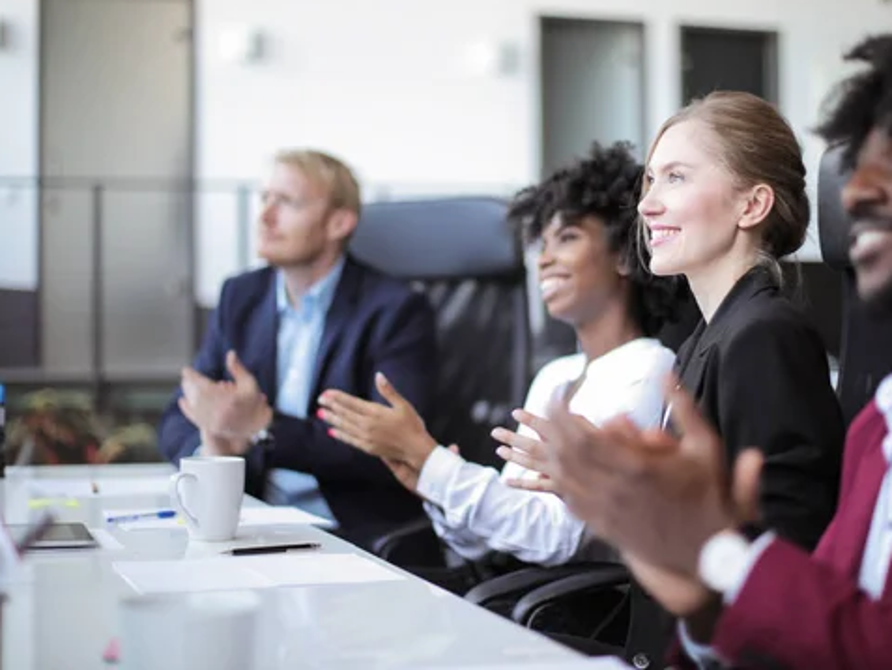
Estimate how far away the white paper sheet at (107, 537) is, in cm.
165.3
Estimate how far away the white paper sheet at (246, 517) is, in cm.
188.1
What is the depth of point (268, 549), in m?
1.568
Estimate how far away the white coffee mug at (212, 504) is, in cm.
163.6
